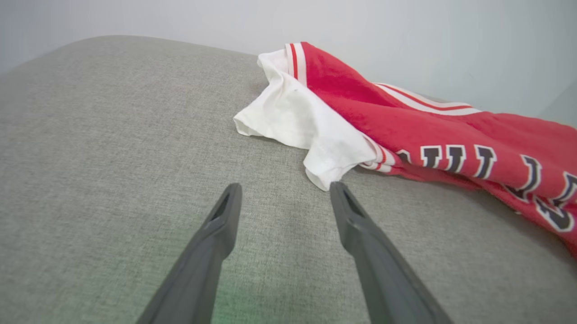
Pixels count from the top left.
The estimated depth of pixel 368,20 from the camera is 44cm.
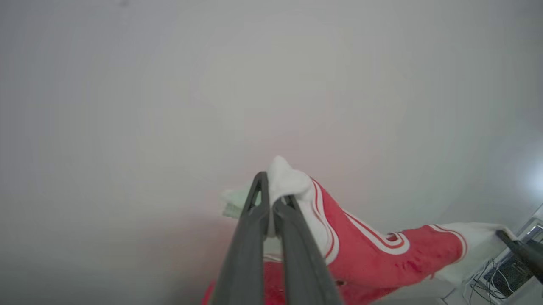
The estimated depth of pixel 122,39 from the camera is 27cm.
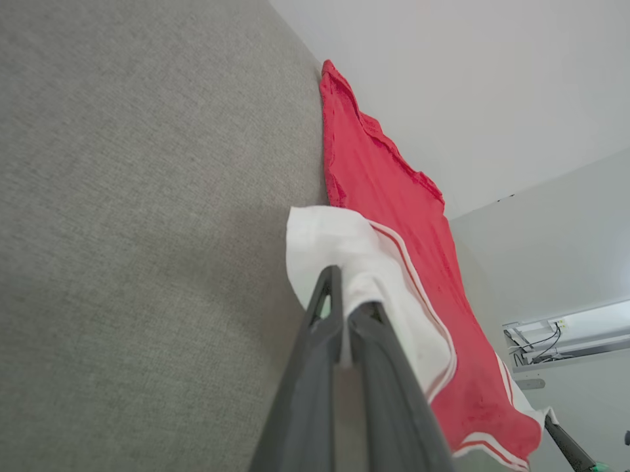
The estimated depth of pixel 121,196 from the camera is 17cm.
